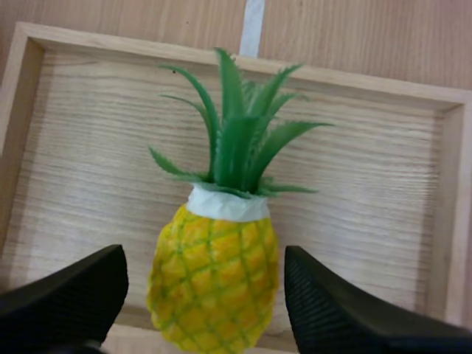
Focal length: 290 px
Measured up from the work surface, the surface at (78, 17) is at 0 millimeters.
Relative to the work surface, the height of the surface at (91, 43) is 21 millimeters.
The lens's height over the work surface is 171 millimeters.
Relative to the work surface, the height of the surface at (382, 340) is 115 millimeters.
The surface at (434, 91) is 22 millimeters above the work surface.
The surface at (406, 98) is 17 millimeters above the work surface.
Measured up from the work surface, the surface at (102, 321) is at 70 millimeters.
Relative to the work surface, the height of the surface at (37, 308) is 101 millimeters.
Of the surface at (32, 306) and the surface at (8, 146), the surface at (8, 146) is lower.
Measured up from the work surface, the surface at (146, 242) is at 0 millimeters.
